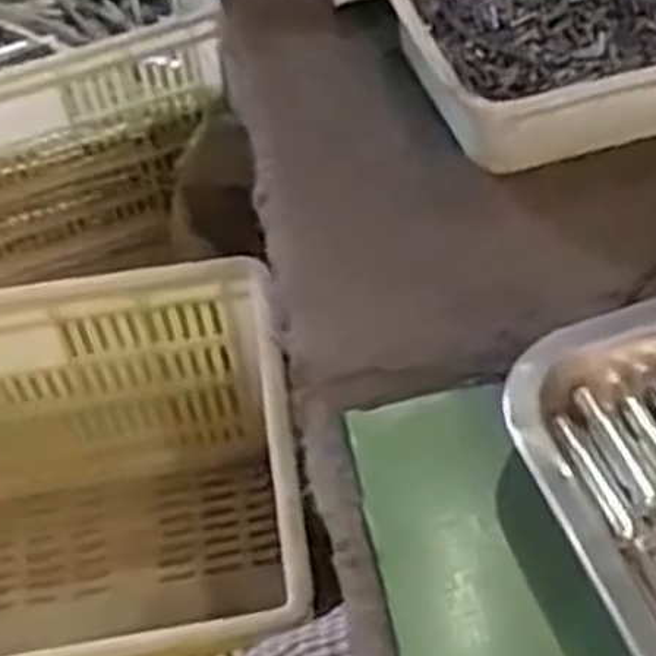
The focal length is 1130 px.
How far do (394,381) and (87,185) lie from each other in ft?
2.585

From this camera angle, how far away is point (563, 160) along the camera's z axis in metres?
0.509

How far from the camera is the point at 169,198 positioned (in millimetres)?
1190

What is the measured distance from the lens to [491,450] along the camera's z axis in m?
0.429

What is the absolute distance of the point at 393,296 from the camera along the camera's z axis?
1.574 ft

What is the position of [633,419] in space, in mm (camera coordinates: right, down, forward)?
(109, 33, 394)

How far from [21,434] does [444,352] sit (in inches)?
24.82

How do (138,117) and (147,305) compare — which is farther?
(138,117)

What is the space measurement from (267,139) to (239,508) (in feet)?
1.784

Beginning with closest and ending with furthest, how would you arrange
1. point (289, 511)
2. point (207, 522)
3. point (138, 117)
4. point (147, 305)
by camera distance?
point (289, 511)
point (147, 305)
point (207, 522)
point (138, 117)

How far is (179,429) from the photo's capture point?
40.56 inches

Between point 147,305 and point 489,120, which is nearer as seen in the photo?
point 489,120

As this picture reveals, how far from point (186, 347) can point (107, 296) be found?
0.093 metres

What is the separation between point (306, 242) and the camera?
49.7 centimetres

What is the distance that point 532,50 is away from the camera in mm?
503

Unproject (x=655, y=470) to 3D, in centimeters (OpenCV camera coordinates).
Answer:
(11.3, 4.9, 37.8)

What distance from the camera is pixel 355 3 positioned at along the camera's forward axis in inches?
22.39

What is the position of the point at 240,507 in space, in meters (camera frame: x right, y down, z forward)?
(-0.076, 0.160, 1.009)

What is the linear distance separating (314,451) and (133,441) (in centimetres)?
64.5

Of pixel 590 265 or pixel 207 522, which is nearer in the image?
pixel 590 265

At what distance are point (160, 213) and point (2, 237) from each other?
0.156 m

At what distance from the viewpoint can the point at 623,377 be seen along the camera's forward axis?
40.7 cm

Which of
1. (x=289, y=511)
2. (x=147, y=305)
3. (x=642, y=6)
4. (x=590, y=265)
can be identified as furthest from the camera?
(x=147, y=305)
